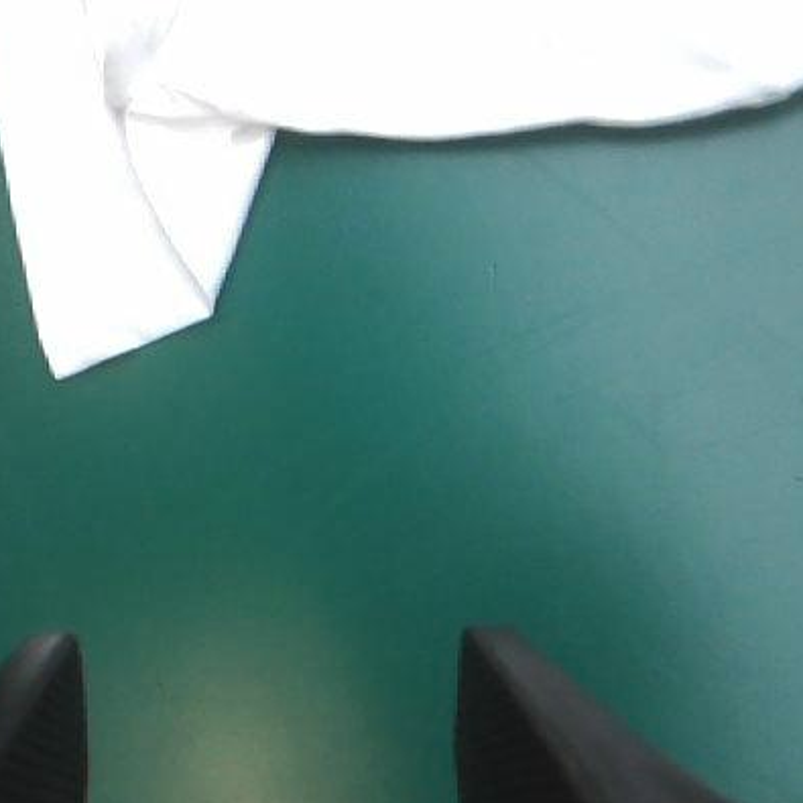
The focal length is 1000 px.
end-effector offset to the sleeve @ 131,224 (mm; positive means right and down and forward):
-47, -14, 274
